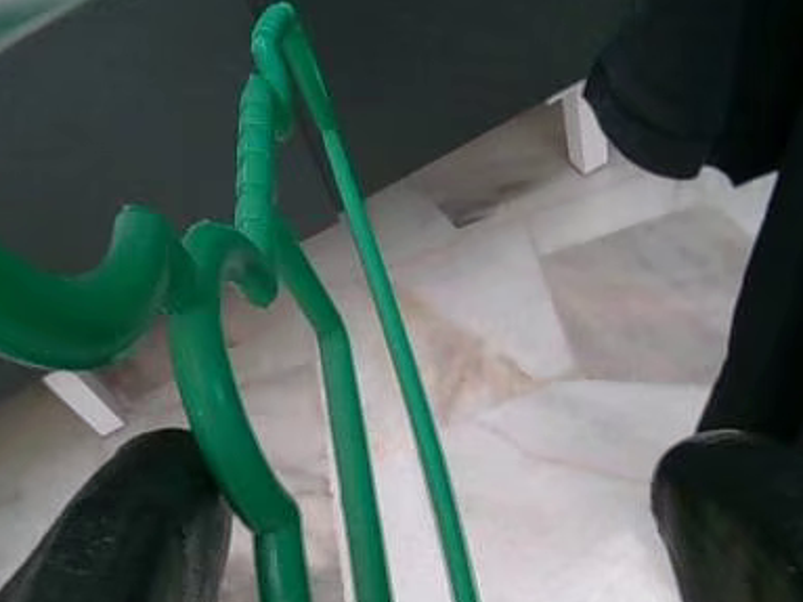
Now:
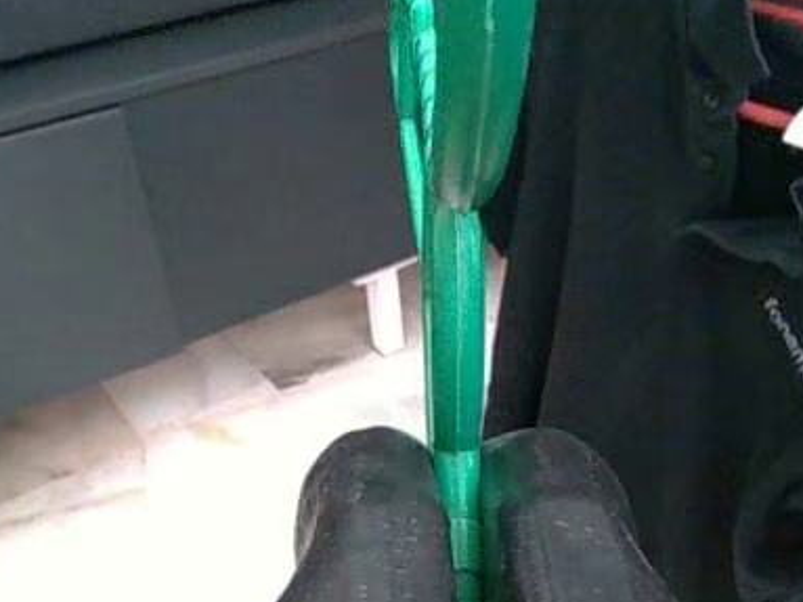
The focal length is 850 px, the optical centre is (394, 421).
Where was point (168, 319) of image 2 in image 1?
[317, 186]
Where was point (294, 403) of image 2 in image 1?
[476, 244]
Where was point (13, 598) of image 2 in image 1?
hidden
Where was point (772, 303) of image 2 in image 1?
out of view
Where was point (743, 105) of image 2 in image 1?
out of view
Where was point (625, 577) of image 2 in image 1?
on the gripper
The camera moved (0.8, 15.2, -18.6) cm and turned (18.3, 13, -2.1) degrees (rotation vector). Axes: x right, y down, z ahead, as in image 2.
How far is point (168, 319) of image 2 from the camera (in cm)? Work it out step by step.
Match in image 1: (317, 186)
Lens distortion: small
With the camera's turn undone = (317, 186) rotated by (-18.3, -13, 2.1) degrees = (124, 454)
Shift in y = 454 - 319 = 135 px
Pixels from centre = 454 - 421 = 33 px
Depth = (focal length * move down - pixels from centre * move ahead) / shift = (850 * 15.2 - 33 * (-18.6)) / 135 = (12920 - (-613.8)) / 135 = 13533.8 / 135 = 100.3 cm
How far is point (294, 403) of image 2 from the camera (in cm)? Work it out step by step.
Match in image 1: (476, 244)
Lens distortion: small
With the camera's turn undone = (476, 244) rotated by (-18.3, -13, 2.1) degrees = (282, 519)
Shift in y = 519 - 403 = 116 px
Pixels from centre = 519 - 421 = 98 px
Depth = (focal length * move down - pixels from centre * move ahead) / shift = (850 * 15.2 - 98 * (-18.6)) / 116 = (12920 - (-1822.8)) / 116 = 14742.8 / 116 = 127.1 cm
